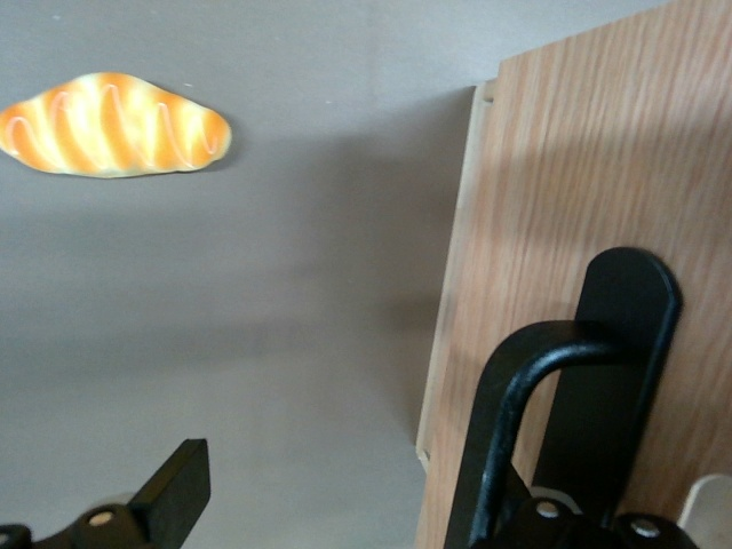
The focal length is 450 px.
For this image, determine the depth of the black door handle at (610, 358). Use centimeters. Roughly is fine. 12
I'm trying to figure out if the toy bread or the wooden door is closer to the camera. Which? wooden door
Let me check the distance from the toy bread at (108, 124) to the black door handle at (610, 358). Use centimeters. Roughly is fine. 29
